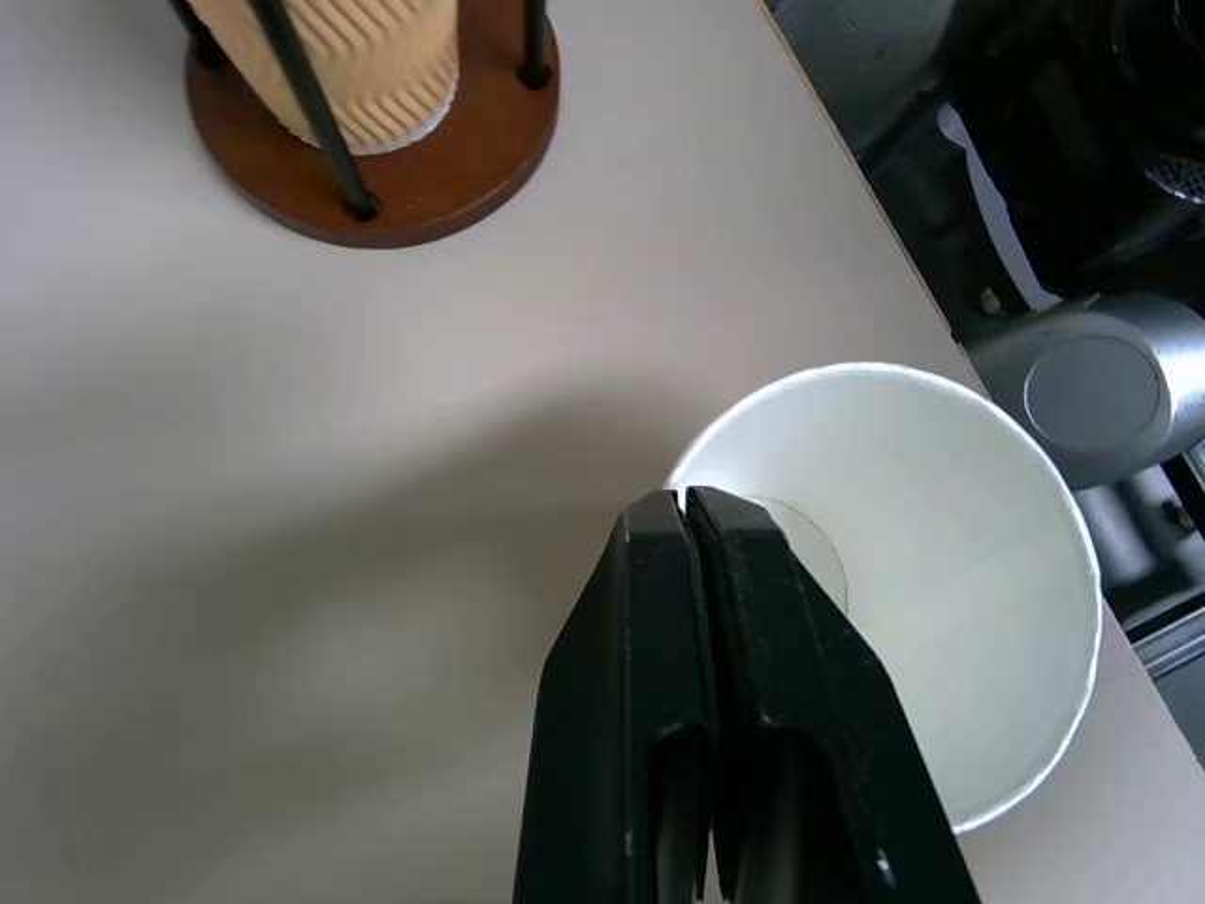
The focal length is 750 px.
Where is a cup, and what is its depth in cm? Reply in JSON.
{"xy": [989, 582], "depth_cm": 13.8}
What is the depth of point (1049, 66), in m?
0.35
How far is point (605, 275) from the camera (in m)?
0.21
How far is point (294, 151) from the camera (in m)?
0.20
